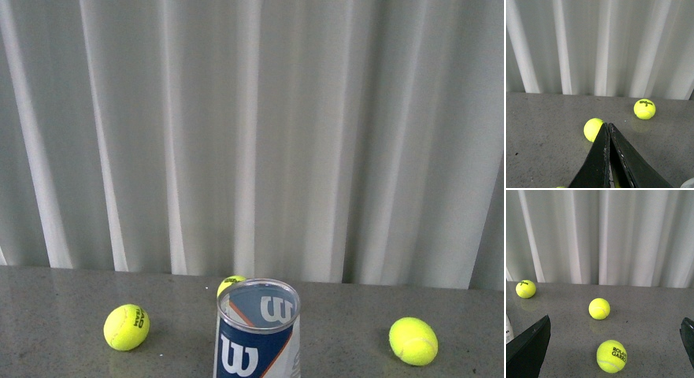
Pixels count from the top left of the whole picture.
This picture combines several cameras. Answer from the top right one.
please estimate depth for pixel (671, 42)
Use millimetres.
The camera is 542 millimetres from pixel (671, 42).
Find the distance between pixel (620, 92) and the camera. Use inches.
Looks like 26.0 inches.
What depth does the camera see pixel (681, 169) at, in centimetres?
40.1 centimetres or so.
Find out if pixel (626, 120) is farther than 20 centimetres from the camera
Yes.
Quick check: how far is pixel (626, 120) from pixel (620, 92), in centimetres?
15.8 centimetres
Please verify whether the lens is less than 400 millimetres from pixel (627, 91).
No.
